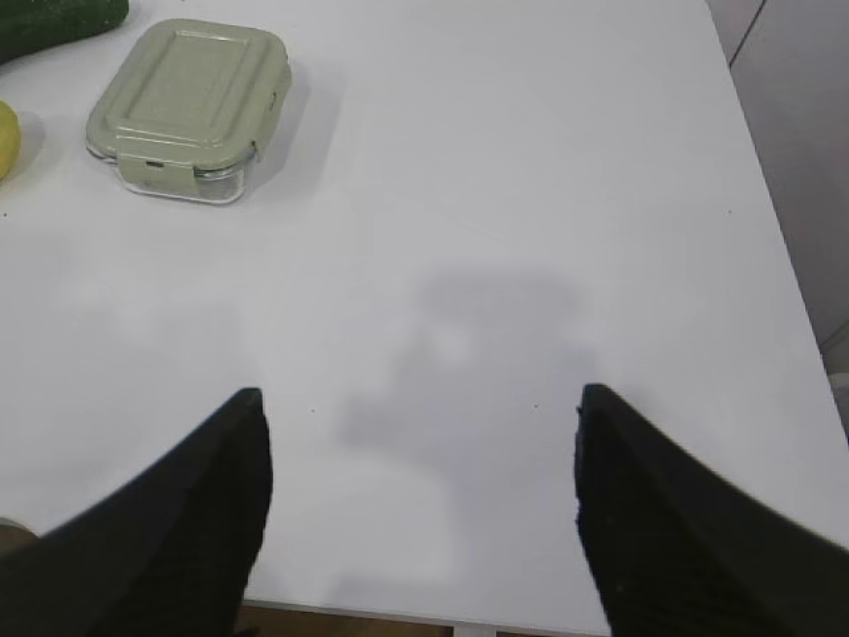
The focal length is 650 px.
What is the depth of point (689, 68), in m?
0.58
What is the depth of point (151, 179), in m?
0.40
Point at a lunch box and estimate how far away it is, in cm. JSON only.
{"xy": [190, 108], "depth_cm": 40.7}
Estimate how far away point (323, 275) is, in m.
0.41
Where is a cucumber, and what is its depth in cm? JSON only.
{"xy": [60, 24], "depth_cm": 50.8}
